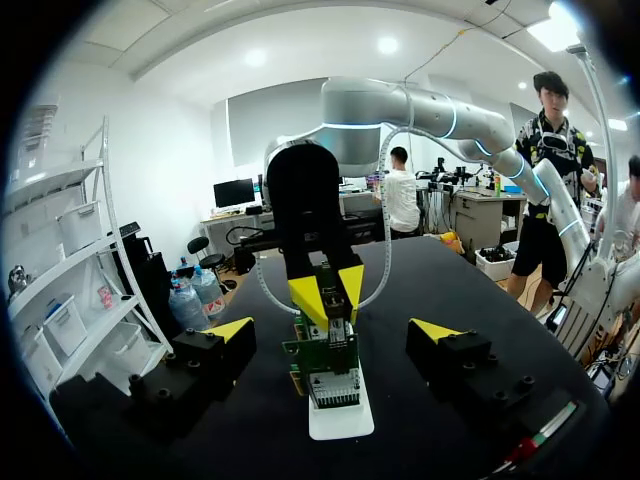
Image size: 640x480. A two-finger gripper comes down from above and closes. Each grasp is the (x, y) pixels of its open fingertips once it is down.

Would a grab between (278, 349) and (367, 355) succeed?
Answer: Yes

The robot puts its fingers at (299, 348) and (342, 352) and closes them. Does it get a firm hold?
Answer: No

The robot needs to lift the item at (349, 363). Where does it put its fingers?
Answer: [[278, 345], [367, 353]]

